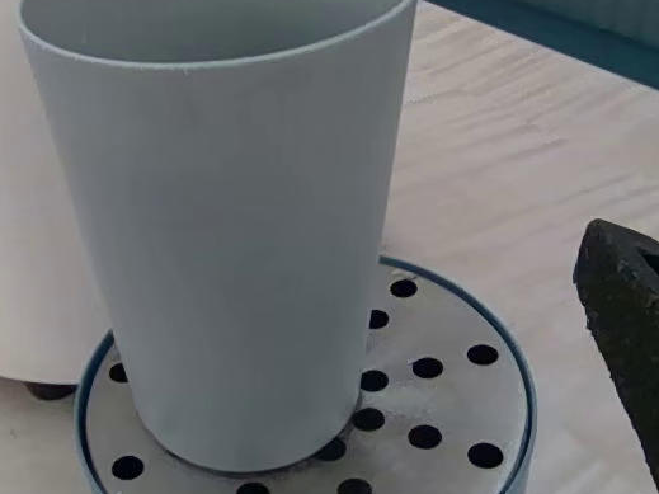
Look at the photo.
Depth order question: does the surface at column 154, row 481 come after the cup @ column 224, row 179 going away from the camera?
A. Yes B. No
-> A
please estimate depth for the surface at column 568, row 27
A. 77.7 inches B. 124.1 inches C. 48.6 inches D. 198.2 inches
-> C
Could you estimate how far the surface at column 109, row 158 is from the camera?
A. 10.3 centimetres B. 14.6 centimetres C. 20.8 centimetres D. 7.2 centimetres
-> B
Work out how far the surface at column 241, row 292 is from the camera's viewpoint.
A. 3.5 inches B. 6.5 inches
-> B
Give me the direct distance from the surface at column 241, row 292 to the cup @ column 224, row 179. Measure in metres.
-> 0.029 metres.
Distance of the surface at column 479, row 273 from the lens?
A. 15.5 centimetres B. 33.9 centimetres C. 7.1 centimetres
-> B
